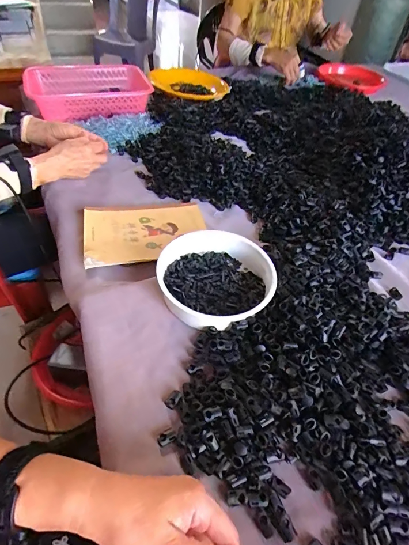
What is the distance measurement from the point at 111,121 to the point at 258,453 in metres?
0.763

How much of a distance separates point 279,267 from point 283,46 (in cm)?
110.7

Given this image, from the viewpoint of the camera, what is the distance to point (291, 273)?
0.480m

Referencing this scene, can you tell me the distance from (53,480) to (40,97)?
0.807 meters

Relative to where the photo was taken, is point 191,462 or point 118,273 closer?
point 191,462

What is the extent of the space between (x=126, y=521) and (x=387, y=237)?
582 millimetres

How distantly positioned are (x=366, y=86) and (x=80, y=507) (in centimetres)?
149.1

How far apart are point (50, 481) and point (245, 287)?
320 mm

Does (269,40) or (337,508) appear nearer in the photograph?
(337,508)

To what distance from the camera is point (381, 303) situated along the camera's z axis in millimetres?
462

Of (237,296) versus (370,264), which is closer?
(237,296)

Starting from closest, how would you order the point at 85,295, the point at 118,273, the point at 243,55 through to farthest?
the point at 85,295 < the point at 118,273 < the point at 243,55

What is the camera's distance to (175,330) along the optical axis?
0.436 metres

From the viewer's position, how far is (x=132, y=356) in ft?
1.320

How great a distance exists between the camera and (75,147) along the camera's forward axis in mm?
626

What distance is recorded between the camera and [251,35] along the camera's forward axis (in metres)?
1.158

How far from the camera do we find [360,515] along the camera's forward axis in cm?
30.5

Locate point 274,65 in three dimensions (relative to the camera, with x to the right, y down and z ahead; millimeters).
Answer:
(225, -663, 1061)

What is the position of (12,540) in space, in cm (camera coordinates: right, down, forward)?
(-14.7, 20.5, 25.3)

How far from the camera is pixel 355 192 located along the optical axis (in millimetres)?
623

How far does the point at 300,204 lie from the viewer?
2.016 ft

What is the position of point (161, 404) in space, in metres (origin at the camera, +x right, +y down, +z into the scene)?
(-0.049, 0.148, 0.372)

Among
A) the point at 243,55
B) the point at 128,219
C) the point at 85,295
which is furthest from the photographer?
the point at 243,55
